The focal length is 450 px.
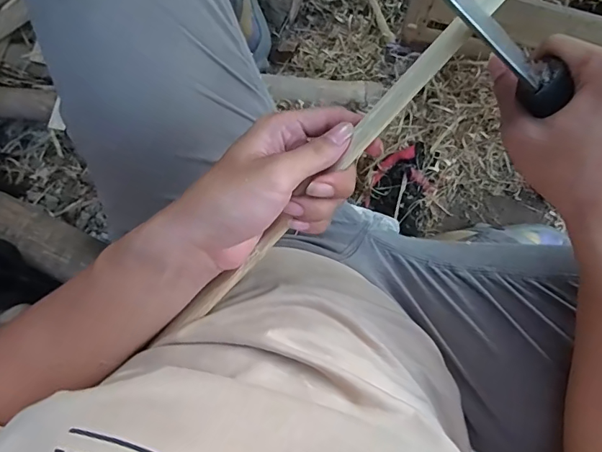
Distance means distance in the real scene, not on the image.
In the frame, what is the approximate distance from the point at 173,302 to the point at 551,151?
0.256 metres

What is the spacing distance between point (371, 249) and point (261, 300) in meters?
0.148

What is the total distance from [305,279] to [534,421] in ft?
0.685

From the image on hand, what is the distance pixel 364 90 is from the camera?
653 mm

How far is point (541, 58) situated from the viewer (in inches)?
10.05

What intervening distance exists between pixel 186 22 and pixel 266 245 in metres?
0.178

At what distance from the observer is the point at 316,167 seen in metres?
0.264

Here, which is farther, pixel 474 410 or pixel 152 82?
pixel 474 410

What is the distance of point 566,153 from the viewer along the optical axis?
241 mm

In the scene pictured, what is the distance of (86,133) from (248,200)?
186 mm

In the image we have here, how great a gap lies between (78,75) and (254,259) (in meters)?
0.185

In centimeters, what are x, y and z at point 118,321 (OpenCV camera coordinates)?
(-11.8, 6.1, 30.5)

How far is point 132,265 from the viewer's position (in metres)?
0.280

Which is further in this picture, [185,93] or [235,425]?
[185,93]

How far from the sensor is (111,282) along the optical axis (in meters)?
0.288

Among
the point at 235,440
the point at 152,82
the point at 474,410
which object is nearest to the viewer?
the point at 235,440

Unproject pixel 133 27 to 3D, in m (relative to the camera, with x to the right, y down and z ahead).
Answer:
(-0.117, -0.140, 0.314)

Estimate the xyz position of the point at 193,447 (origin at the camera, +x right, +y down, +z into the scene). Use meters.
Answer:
(-0.049, 0.102, 0.220)

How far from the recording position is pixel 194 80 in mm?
352

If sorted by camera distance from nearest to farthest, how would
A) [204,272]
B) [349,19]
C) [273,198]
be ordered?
1. [273,198]
2. [204,272]
3. [349,19]

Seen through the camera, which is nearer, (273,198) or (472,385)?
(273,198)

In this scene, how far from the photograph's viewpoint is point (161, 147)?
368 millimetres

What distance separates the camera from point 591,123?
0.228 meters
